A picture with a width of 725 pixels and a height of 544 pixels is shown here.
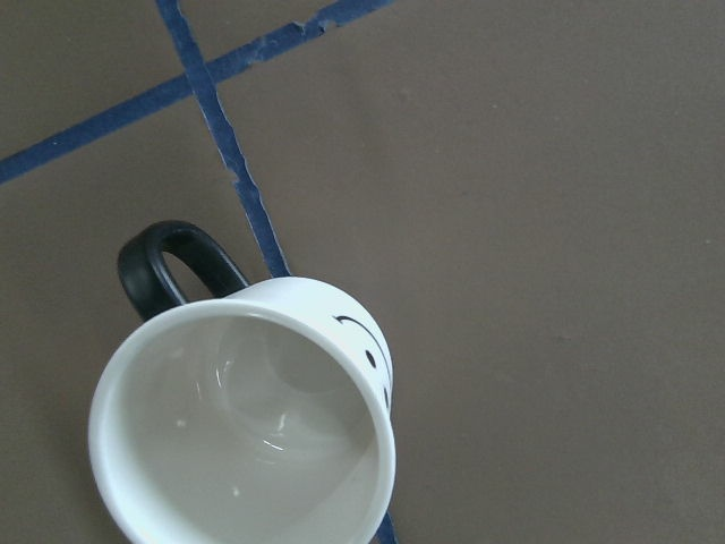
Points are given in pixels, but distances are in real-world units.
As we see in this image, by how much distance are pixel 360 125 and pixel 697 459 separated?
0.233 m

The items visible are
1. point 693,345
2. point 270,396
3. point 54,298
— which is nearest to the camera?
point 270,396

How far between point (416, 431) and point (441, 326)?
0.182 feet

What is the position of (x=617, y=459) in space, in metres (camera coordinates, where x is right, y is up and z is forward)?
(0.127, -0.092, 0.262)

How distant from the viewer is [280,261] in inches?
10.34

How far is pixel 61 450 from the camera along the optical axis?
0.928 ft

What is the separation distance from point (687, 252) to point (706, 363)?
0.181ft

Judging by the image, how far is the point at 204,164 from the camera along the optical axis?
0.260m

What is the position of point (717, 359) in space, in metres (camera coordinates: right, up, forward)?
(0.172, -0.041, 0.253)

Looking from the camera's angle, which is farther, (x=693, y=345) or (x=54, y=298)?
(x=54, y=298)

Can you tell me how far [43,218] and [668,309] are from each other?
1.033ft

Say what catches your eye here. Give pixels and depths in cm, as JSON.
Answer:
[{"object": "empty mug", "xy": [244, 419], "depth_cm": 22.6}]

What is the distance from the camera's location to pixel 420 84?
0.249m

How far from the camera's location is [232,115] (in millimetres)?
257

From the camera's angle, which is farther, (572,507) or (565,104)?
(572,507)

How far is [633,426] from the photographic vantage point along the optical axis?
0.259 meters

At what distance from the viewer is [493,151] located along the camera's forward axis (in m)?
0.250

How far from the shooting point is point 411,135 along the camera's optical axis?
0.252 metres
